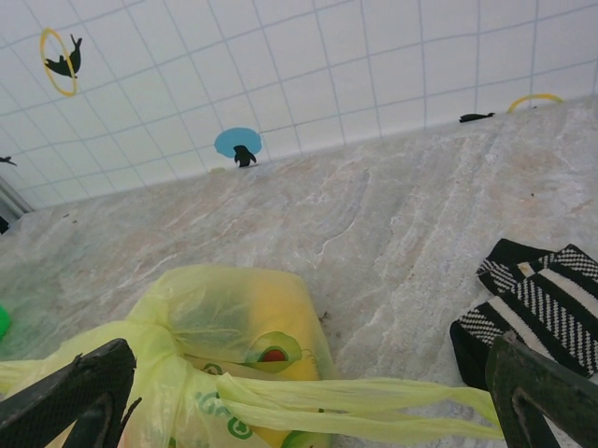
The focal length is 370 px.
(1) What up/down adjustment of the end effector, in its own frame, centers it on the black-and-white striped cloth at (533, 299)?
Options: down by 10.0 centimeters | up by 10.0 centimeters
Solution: down by 10.0 centimeters
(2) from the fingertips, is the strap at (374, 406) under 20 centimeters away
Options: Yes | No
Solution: Yes
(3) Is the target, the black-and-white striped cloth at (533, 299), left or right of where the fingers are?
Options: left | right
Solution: right
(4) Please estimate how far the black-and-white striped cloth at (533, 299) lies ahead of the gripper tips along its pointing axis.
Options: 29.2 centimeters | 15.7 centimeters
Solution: 15.7 centimeters
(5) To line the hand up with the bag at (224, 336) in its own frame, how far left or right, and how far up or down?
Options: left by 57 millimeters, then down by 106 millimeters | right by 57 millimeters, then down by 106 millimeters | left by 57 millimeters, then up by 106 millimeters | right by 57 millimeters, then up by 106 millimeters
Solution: left by 57 millimeters, then down by 106 millimeters
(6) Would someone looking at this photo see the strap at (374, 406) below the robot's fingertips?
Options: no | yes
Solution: yes
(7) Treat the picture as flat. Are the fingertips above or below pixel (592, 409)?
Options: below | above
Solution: above
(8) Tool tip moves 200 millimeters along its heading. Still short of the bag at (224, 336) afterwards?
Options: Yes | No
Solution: No
